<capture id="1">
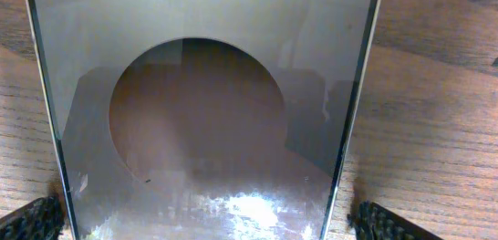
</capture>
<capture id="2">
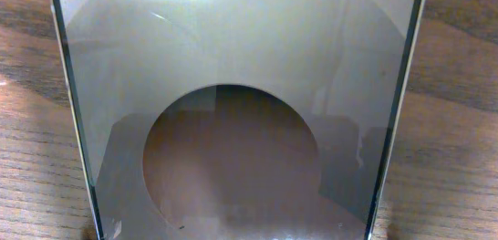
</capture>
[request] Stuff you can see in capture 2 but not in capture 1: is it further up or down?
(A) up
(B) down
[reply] A
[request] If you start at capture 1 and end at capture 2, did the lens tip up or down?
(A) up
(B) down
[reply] A
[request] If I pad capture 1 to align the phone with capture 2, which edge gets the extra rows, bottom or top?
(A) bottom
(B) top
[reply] B
